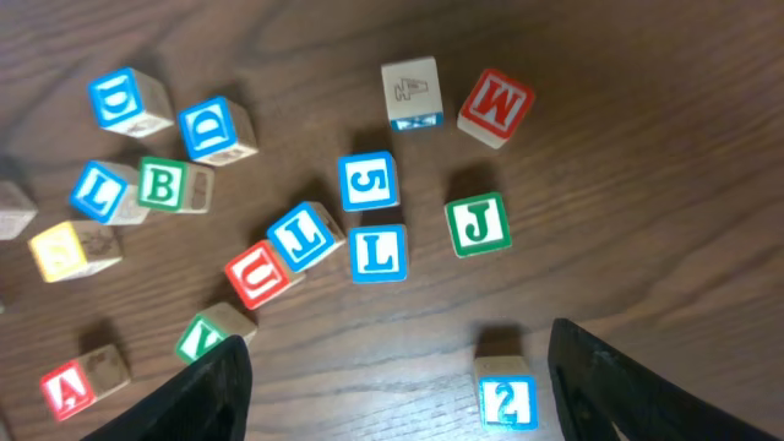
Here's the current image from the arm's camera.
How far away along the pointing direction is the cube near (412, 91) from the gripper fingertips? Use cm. That'd be 15.4cm.
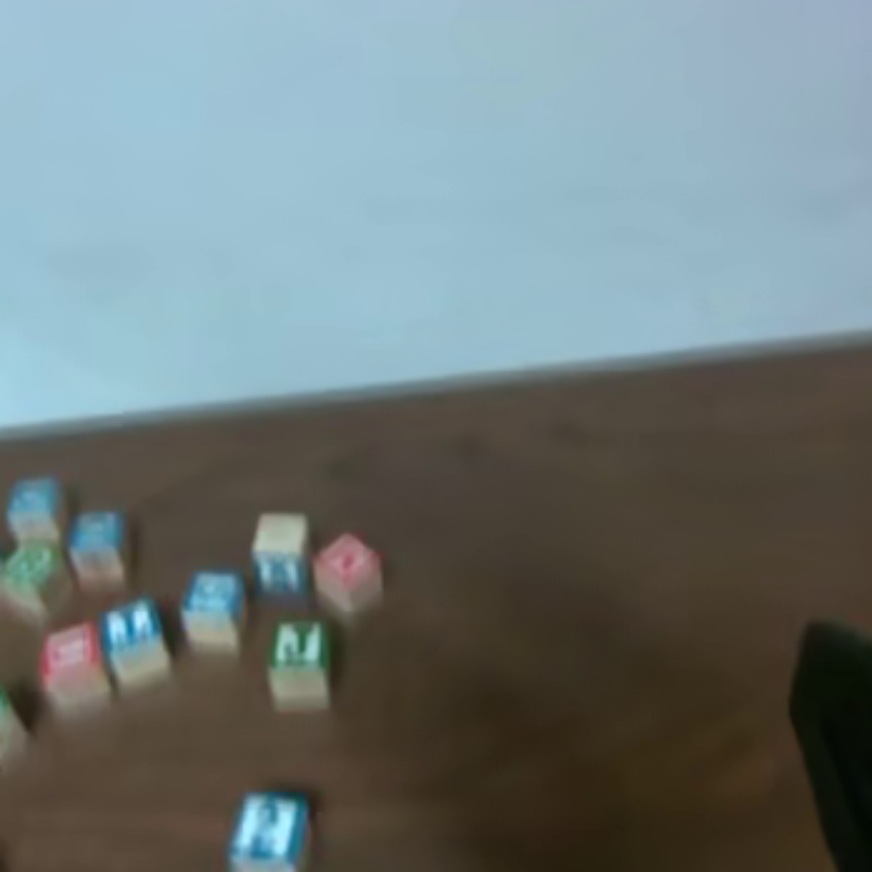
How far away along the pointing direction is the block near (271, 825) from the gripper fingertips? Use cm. That'd be 18.2cm.
